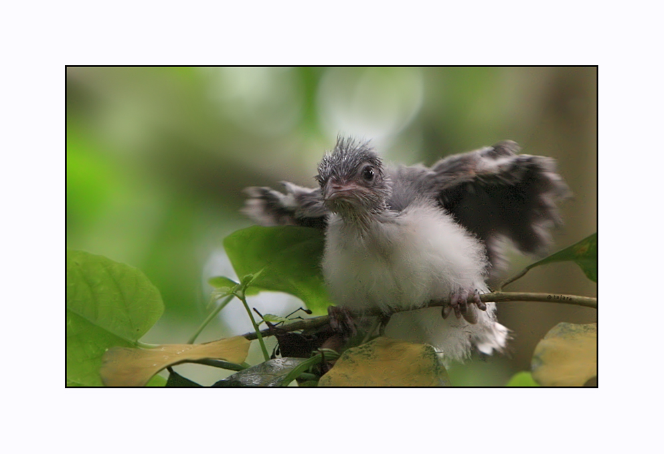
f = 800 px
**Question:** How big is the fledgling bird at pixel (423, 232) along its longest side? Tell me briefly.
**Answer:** I'd say 9.3 centimeters.

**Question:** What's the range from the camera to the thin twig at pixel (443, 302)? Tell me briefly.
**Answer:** Close to 24.6 centimeters.

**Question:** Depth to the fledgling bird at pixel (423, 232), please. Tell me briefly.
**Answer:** I'd estimate 24.1 centimeters.

